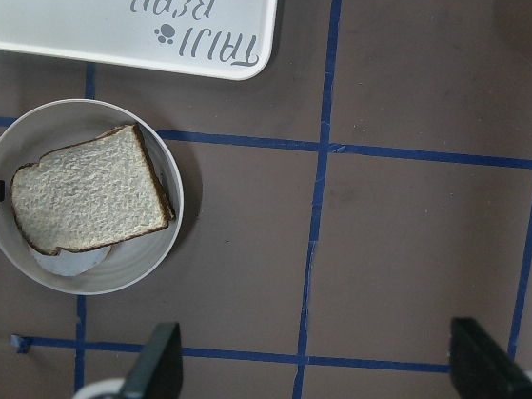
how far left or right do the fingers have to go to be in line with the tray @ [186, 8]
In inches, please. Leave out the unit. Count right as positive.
-4.2
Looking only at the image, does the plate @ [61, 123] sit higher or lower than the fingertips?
Higher
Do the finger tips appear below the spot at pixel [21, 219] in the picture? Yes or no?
Yes
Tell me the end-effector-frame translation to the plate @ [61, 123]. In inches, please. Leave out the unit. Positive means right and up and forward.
(-9.2, 2.9, 11.6)
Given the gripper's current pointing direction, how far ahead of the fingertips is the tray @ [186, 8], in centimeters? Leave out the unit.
30.7
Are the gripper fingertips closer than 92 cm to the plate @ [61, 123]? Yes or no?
Yes
